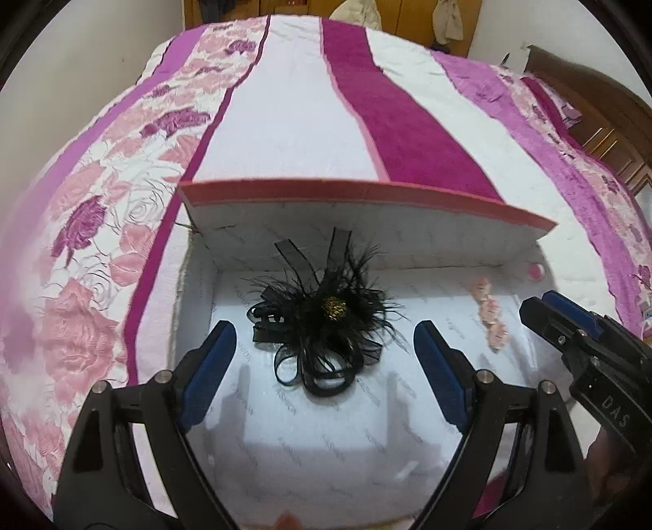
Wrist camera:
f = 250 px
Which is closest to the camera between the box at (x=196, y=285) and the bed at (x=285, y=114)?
The box is closer to the camera.
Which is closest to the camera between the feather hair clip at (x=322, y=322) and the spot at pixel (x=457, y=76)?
The feather hair clip at (x=322, y=322) is closer to the camera.
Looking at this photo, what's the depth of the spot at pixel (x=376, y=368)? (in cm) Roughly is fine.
It's 15 centimeters away.
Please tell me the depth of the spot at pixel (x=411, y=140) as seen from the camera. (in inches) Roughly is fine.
Close to 13 inches.
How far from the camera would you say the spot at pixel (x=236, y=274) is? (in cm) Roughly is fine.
I'd say 18 centimeters.
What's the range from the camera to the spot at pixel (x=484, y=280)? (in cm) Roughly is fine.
The camera is 18 centimeters from the spot at pixel (x=484, y=280).
